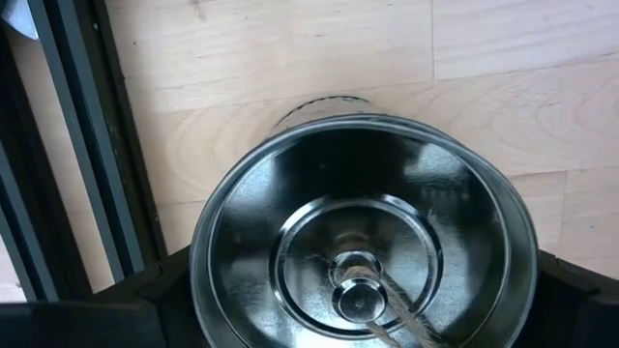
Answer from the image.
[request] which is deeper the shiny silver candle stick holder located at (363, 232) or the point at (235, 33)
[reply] the point at (235, 33)
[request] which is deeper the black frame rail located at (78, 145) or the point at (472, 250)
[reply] the black frame rail located at (78, 145)
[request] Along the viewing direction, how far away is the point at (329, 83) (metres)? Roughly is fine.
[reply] 0.14 m
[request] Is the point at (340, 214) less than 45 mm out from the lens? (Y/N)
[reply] N
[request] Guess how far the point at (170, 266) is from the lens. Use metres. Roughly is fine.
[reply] 0.07 m
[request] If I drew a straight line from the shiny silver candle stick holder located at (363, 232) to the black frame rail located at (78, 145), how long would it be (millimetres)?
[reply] 138 mm
